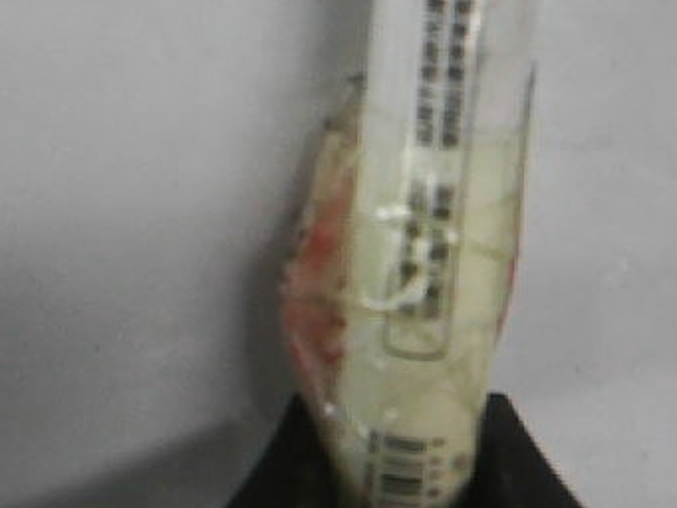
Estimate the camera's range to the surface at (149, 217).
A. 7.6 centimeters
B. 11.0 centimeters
B
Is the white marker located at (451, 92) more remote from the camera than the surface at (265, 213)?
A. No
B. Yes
A
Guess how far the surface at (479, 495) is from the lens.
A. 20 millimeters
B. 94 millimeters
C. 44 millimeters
B
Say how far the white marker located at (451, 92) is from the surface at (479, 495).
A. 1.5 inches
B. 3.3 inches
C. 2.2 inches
A
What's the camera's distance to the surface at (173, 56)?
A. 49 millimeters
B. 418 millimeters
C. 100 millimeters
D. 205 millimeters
C
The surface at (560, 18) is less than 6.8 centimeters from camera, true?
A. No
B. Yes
A
